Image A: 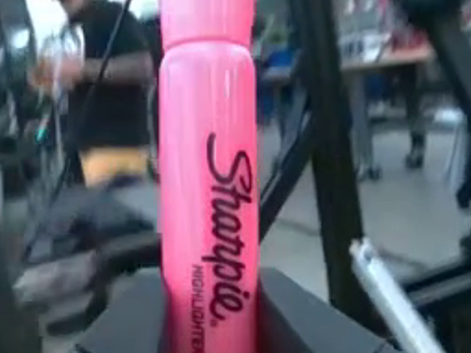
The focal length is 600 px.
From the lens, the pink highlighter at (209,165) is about 9.5 cm away.
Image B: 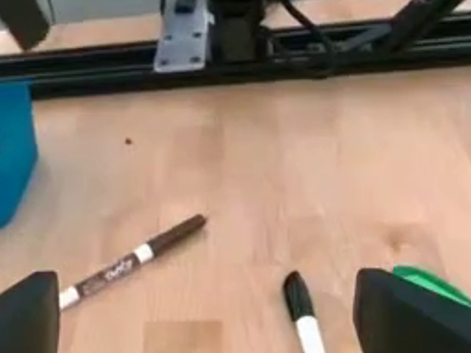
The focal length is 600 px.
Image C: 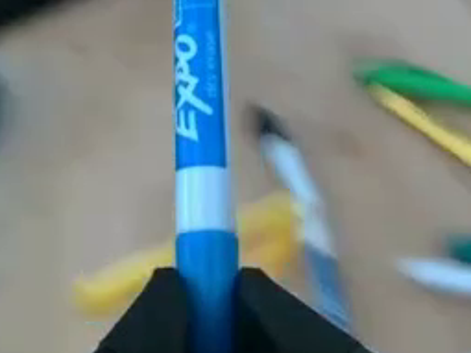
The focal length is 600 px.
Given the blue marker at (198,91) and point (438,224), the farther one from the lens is point (438,224).
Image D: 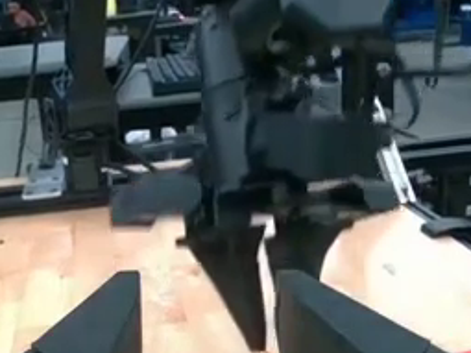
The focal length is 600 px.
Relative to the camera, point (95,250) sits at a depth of 61.8 cm.
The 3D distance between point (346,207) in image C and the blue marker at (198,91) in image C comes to 22.6 cm.
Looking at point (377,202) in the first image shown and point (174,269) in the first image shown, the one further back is point (377,202) in the first image shown.
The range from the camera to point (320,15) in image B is 67.8 cm.
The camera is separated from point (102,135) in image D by 76.8 cm.
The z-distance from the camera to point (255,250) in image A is 9.9 cm.
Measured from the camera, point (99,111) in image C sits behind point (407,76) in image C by 8.5 cm.
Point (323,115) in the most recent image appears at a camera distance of 32.2 cm.
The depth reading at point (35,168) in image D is 84.6 cm.
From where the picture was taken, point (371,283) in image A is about 60.4 cm away.
